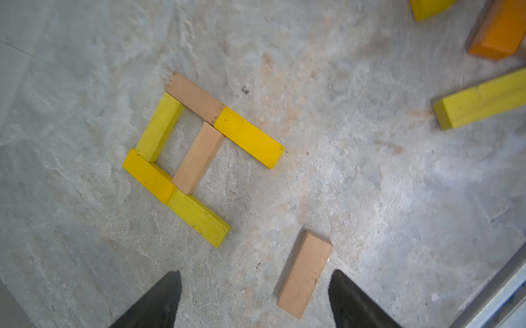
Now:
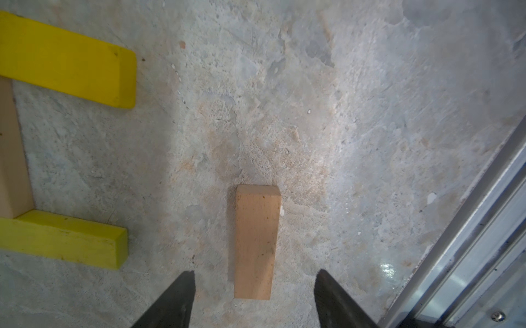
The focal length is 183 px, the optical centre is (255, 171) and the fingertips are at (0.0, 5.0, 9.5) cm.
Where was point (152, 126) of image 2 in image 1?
[275, 180]
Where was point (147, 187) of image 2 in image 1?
[256, 208]
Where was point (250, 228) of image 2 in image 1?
[307, 258]
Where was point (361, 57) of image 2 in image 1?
[397, 191]
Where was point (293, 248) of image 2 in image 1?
[327, 289]
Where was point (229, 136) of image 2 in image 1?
[312, 201]
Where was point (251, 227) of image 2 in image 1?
[307, 258]
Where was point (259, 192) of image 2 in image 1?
[320, 238]
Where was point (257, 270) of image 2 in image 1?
[300, 290]
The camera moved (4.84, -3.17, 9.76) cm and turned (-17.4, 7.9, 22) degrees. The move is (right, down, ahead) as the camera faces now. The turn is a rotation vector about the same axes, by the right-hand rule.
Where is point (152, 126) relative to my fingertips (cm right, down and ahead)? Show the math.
In image 1: (275, 180)
Lens distortion: small
Without the rotation = (275, 180) rotated by (17.4, -7.9, -22) degrees = (241, 121)
Disparity in x = 241 − 152 = 89 px
Pixels from centre = 241 − 255 = -14 px
Depth = (focal length × move right − pixels from centre × move ahead) / disparity = (183 × 4.84 − (-14) × 9.76) / 89 = (885.72 − (-136.64)) / 89 = 1022.36 / 89 = 11.5 cm
Right of the camera = (x − centre x) × depth / focal length = (152 − 255) × 11.5 / 183 = -6.5 cm
Down from the camera = (y − centre y) × depth / focal length = (126 − 171) × 11.5 / 183 = -2.8 cm
From the fingertips = (right, down, depth) − fingertips = (-6.5, -2.8, 11.5) − (0.0, 5.0, 9.5) = (-6.5, -7.8, 2.0) cm
Between the fingers? no
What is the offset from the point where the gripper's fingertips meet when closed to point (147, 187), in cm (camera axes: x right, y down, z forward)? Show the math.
In image 1: (256, 208)
Lens distortion: small
Without the rotation = (256, 208) rotated by (17.4, -7.9, -22) degrees = (234, 155)
Disparity in x = 234 − 147 = 87 px
Pixels from centre = 234 − 255 = -21 px
Depth = (focal length × move right − pixels from centre × move ahead) / disparity = (183 × 4.84 − (-21) × 9.76) / 87 = (885.72 − (-204.96)) / 87 = 1090.68 / 87 = 12.5 cm
Right of the camera = (x − centre x) × depth / focal length = (147 − 255) × 12.5 / 183 = -7.4 cm
Down from the camera = (y − centre y) × depth / focal length = (187 − 171) × 12.5 / 183 = 1.1 cm
From the fingertips = (right, down, depth) − fingertips = (-7.4, 1.1, 12.5) − (0.0, 5.0, 9.5) = (-7.4, -3.9, 3.0) cm
Between the fingers? no
